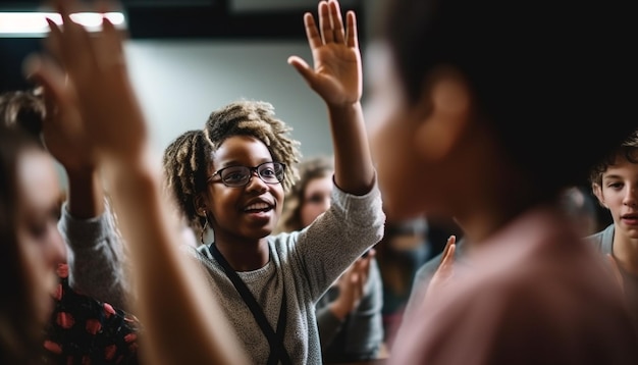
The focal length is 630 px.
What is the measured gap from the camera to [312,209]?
1.75m

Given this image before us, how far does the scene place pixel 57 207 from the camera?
659mm

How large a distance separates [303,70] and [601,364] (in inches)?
16.3

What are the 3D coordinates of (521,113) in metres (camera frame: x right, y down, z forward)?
(0.15, -0.05, 0.48)

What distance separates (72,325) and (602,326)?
631mm

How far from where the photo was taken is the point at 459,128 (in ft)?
1.61

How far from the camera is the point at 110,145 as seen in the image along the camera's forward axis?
407mm

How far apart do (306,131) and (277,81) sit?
19cm

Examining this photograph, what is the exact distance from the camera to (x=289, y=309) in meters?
0.81

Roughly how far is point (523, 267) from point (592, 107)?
14 centimetres

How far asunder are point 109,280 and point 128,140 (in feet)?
0.93

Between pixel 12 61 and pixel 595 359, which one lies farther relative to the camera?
pixel 12 61

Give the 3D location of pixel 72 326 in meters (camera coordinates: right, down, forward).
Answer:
(-0.31, 0.18, 0.81)

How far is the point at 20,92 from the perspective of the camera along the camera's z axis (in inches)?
30.3

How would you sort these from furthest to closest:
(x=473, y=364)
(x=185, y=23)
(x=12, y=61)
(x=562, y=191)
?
(x=185, y=23)
(x=12, y=61)
(x=562, y=191)
(x=473, y=364)

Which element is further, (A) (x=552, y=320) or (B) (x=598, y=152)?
(B) (x=598, y=152)

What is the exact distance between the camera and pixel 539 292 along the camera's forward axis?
0.43 metres

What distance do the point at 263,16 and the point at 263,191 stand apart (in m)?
1.92

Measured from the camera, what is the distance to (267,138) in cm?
89

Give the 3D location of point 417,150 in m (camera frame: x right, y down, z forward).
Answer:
(0.08, -0.03, 0.52)

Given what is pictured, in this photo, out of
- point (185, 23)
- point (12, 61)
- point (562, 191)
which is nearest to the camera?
point (562, 191)

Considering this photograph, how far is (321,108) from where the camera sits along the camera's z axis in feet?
6.27

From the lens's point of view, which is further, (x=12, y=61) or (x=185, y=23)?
(x=185, y=23)
